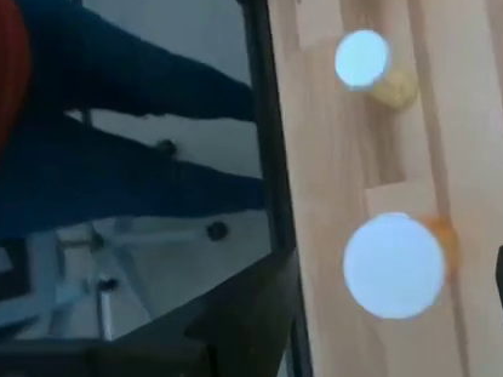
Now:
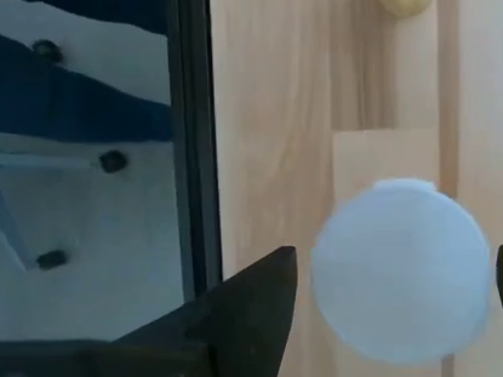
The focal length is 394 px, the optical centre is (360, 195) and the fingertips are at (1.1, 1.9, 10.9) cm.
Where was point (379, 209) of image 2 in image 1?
[377, 230]
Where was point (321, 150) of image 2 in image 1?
[359, 203]
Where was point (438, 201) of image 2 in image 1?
[406, 222]
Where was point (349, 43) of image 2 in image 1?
[368, 130]
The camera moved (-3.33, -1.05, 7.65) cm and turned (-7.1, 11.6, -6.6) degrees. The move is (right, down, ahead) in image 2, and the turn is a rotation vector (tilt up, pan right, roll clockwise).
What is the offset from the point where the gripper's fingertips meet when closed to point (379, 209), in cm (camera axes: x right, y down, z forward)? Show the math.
Match in image 1: (377, 230)
Lens distortion: small
With the camera's turn undone = (377, 230) rotated by (7.1, -11.6, 6.6) degrees = (295, 178)
Parallax in x = 295 - 379 = -84 px
Pixels from centre = 295 - 360 = -65 px
Depth = (focal length * move right - pixels from centre * move ahead) / parallax = (394 * (-3.33) - (-65) * 7.65) / (-84) = (-1312.02 - (-497.25)) / (-84) = -814.77 / (-84) = 9.7 cm
Right of the camera = (x - centre x) * depth / focal length = (379 - 360) * 9.7 / 394 = 0.5 cm
Down from the camera = (y - centre y) * depth / focal length = (209 - 195) * 9.7 / 394 = 0.3 cm
Offset = (right, down, depth) - fingertips = (0.5, 0.3, 9.7) - (1.1, 1.9, 10.9) = (-0.6, -1.6, -1.2) cm
Would closing now pinch that exact spot? no
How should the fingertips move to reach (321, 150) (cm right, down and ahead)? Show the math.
Match in image 1: (359, 203)
Lens distortion: small
With the camera's turn undone = (359, 203) rotated by (7.1, -11.6, 6.6) degrees = (280, 149)
Parallax in x = 280 - 321 = -41 px
Pixels from centre = 280 - 360 = -80 px
Depth = (focal length * move right - pixels from centre * move ahead) / parallax = (394 * (-3.33) - (-80) * 7.65) / (-41) = (-1312.02 - (-612)) / (-41) = -700.02 / (-41) = 17.1 cm
Right of the camera = (x - centre x) * depth / focal length = (321 - 360) * 17.1 / 394 = -1.7 cm
Down from the camera = (y - centre y) * depth / focal length = (150 - 195) * 17.1 / 394 = -2.0 cm
Offset = (right, down, depth) - fingertips = (-1.7, -2.0, 17.1) - (1.1, 1.9, 10.9) = (-2.8, -3.9, 6.2) cm
Would closing now pinch that exact spot? no
